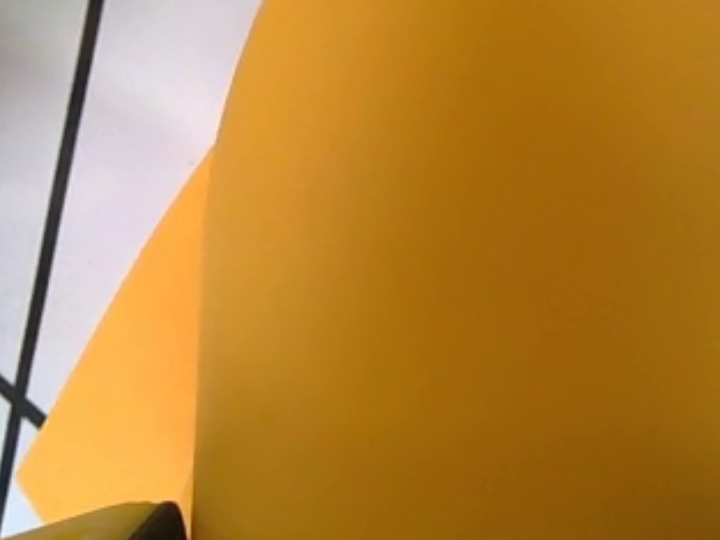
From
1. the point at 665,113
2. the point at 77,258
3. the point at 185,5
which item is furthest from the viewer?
the point at 77,258

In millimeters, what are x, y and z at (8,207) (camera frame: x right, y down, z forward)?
(-62, -11, 168)

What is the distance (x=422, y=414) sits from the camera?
9.1 cm

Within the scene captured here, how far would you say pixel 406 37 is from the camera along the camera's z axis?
0.086 metres

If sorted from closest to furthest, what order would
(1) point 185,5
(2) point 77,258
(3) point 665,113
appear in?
(3) point 665,113 → (1) point 185,5 → (2) point 77,258

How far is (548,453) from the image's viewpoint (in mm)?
90

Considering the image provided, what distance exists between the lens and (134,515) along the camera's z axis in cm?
9.0

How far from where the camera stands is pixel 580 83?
8.4cm

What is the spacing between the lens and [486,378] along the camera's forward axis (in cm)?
9.0

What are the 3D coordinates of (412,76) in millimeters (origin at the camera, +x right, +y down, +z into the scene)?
(5, -19, 87)

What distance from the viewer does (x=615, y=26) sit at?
8.3cm

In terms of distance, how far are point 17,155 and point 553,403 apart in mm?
114

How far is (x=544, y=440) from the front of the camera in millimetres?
90

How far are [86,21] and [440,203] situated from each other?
86 millimetres

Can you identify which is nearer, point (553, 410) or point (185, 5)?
point (553, 410)

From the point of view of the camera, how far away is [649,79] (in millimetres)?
82

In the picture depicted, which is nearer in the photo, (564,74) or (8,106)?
(564,74)

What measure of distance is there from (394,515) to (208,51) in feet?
0.237

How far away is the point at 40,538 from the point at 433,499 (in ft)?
0.120

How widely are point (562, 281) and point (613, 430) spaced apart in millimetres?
16

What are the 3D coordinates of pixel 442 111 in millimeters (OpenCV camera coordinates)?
(8, -15, 87)
